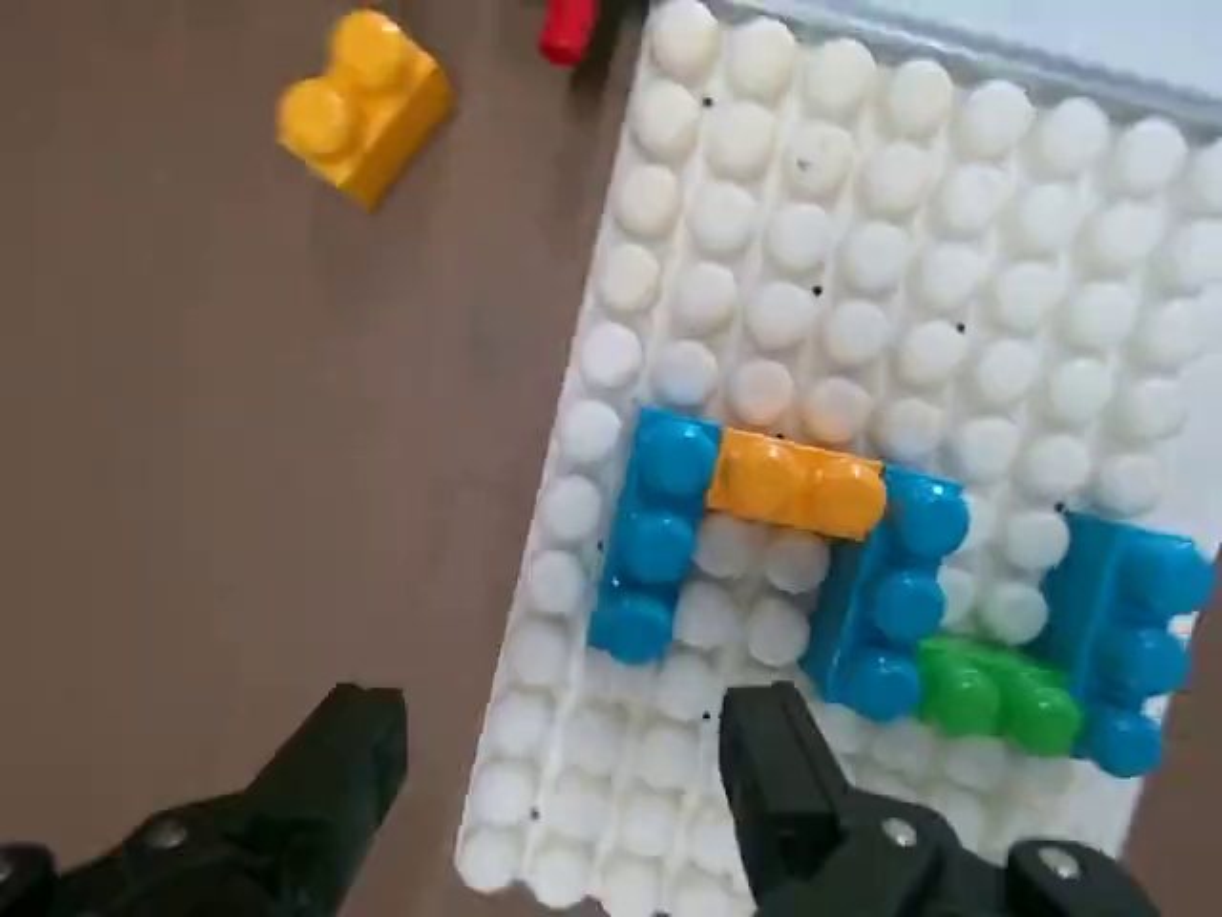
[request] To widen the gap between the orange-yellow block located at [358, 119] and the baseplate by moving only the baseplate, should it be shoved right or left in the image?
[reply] right
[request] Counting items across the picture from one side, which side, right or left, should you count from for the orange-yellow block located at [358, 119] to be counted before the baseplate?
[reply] left
